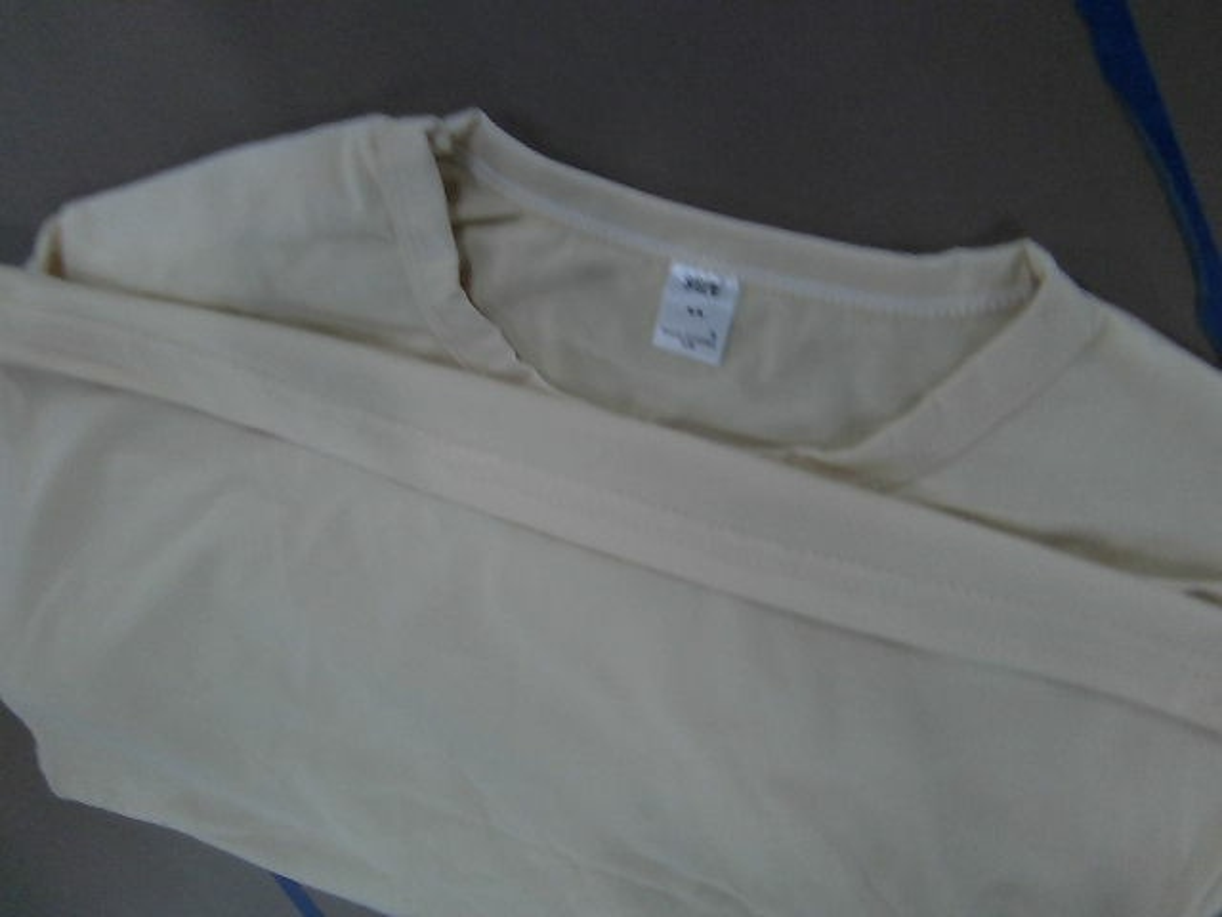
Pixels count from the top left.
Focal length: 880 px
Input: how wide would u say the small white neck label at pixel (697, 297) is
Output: 2.0 centimetres
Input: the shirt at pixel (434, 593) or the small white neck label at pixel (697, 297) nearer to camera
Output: the small white neck label
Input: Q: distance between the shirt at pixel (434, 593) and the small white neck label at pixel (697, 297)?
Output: 13.9 centimetres
